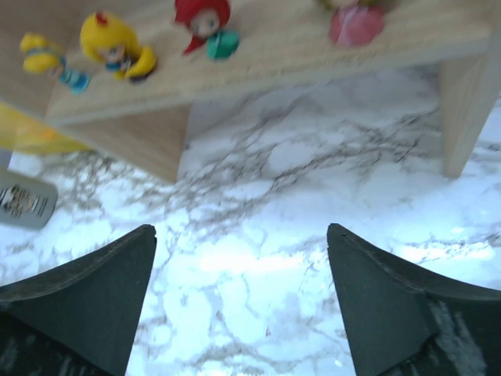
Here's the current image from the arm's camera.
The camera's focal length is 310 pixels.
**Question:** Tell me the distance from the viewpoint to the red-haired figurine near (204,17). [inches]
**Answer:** 7.6

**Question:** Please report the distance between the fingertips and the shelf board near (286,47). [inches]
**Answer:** 5.1

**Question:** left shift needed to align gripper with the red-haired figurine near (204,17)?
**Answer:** yes

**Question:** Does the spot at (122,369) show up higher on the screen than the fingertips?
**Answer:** no

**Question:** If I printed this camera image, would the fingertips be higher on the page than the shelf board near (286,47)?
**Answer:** no

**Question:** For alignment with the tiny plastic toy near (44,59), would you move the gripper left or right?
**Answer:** left

